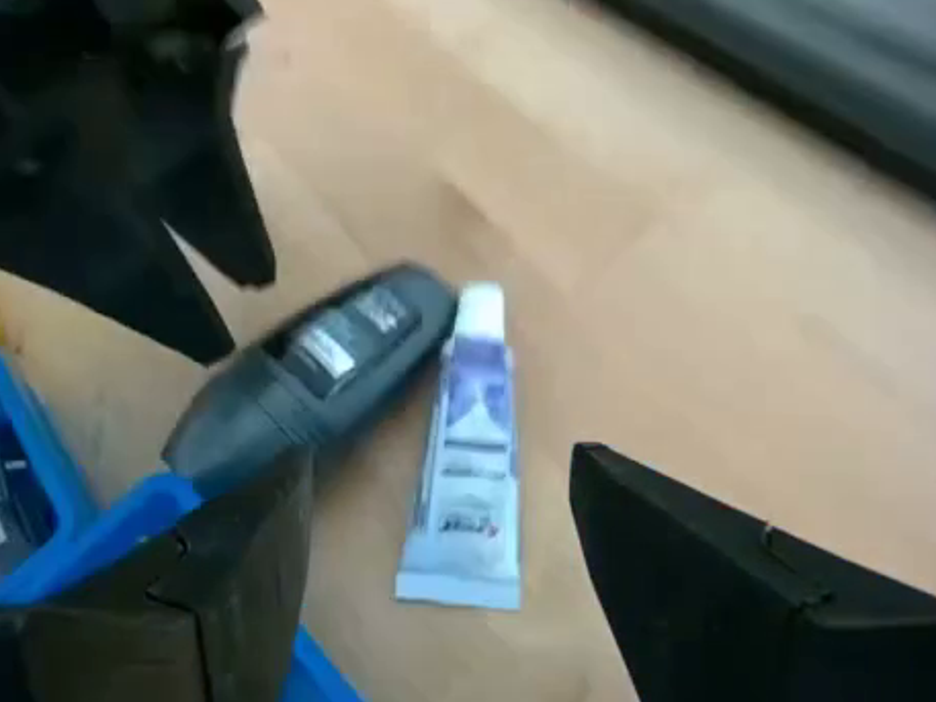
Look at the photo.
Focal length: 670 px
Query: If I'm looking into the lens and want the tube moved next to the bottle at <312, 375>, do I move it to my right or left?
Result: right
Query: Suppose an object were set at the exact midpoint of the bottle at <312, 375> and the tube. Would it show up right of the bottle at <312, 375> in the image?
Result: yes
